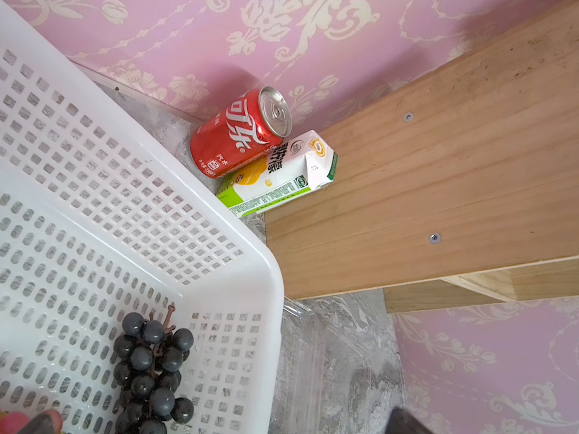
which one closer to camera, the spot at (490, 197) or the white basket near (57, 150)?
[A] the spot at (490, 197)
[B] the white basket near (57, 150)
B
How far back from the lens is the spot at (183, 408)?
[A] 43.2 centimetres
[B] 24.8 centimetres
B
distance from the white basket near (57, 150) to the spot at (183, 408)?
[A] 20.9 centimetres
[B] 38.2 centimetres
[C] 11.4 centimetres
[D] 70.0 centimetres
A
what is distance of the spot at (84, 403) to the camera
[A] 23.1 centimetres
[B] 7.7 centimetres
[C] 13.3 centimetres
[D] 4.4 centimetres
A
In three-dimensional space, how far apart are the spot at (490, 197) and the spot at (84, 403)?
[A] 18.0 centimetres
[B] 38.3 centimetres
B
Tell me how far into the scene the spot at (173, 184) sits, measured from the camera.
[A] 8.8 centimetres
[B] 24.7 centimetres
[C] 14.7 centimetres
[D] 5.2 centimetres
B
